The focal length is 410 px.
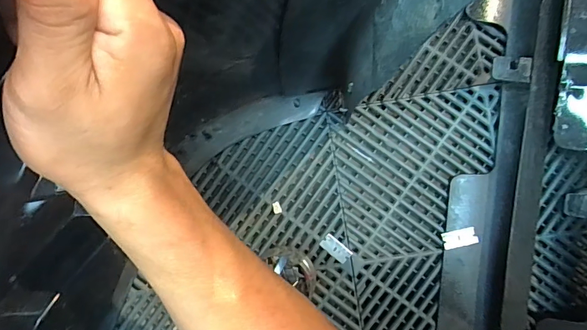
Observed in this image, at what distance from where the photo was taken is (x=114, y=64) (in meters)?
0.154

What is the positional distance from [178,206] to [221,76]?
0.828 feet

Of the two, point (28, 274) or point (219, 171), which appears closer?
point (28, 274)

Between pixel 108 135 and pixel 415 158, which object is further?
pixel 415 158

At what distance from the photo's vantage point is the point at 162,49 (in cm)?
16.4

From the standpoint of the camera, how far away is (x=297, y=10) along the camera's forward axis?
30.7cm

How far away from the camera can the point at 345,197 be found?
524 mm

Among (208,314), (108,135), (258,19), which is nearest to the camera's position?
(108,135)

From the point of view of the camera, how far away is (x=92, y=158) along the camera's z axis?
6.68 inches

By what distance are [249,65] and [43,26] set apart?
294mm

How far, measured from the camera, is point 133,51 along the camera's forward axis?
0.512 ft

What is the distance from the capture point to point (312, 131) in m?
0.530

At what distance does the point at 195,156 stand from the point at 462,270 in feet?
1.192

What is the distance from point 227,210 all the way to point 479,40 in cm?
38.8

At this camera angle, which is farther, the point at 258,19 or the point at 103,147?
the point at 258,19

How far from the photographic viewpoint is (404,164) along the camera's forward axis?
51.5cm

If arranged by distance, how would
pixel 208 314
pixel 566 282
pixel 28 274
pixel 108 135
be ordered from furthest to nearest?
pixel 566 282, pixel 28 274, pixel 208 314, pixel 108 135

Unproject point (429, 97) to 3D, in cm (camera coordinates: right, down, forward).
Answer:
(17.2, -8.6, 51.5)

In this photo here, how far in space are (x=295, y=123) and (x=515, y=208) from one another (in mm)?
278

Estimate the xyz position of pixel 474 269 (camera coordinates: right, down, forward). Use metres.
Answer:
(0.219, 0.127, 0.492)

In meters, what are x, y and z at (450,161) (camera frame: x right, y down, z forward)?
(0.197, -0.005, 0.510)

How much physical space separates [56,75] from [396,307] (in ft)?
1.556

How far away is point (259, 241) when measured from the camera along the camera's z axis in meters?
0.531
